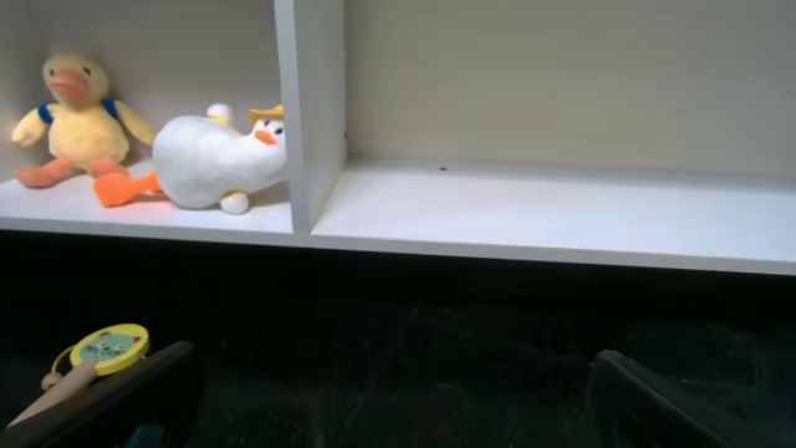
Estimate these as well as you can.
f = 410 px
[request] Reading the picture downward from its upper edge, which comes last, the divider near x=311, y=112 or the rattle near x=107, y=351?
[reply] The rattle
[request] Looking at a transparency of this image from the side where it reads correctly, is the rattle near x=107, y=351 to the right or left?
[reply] Left
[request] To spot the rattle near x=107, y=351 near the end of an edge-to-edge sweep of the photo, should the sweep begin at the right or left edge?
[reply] Right
